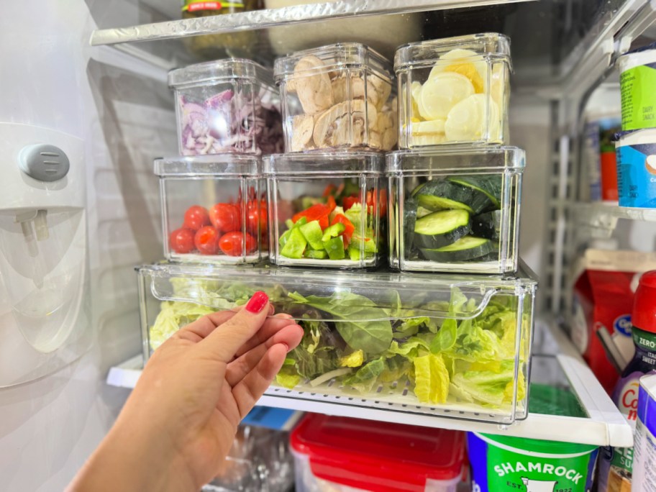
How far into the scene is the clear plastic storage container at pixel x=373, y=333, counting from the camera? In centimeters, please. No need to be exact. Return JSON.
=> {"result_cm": 50}
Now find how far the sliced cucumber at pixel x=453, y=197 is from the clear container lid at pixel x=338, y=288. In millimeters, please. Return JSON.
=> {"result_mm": 118}
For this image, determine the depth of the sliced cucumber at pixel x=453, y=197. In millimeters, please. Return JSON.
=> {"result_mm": 496}
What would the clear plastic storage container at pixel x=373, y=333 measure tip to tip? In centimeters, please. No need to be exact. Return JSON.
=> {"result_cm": 32}
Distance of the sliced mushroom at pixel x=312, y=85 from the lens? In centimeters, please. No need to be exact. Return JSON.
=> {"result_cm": 52}
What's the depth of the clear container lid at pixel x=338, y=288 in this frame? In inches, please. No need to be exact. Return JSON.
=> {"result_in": 20}
